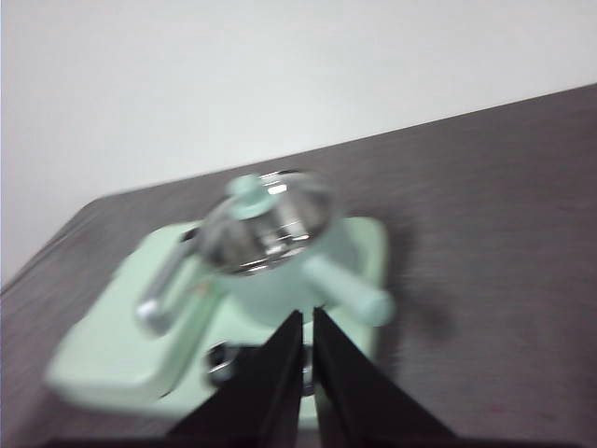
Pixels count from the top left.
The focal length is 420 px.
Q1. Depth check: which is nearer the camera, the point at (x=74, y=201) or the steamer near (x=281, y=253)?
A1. the steamer near (x=281, y=253)

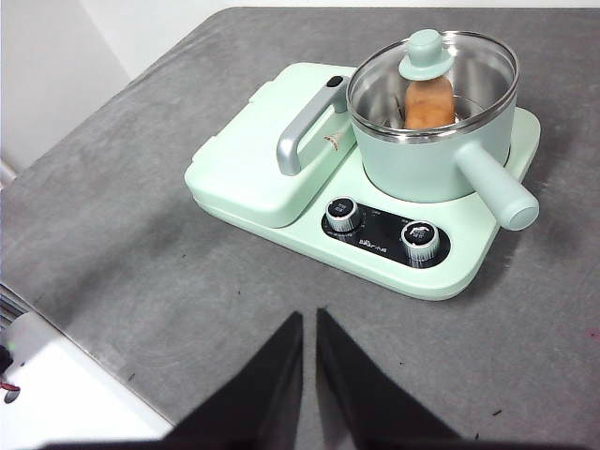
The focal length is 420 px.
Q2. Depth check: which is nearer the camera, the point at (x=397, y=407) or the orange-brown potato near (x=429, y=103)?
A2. the point at (x=397, y=407)

